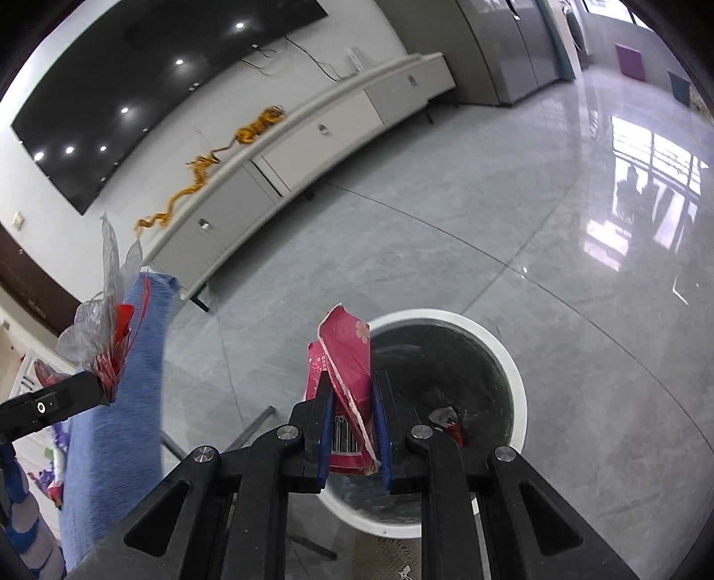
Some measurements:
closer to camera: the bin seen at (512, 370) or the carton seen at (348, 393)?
The carton
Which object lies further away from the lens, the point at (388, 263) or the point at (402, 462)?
The point at (388, 263)
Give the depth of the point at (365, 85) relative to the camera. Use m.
0.929 m
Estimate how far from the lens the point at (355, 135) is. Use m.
1.071 m
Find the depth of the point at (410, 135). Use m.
1.197 m
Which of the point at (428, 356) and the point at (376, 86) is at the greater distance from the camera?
The point at (376, 86)
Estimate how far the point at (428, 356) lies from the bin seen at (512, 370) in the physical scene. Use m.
0.146 m
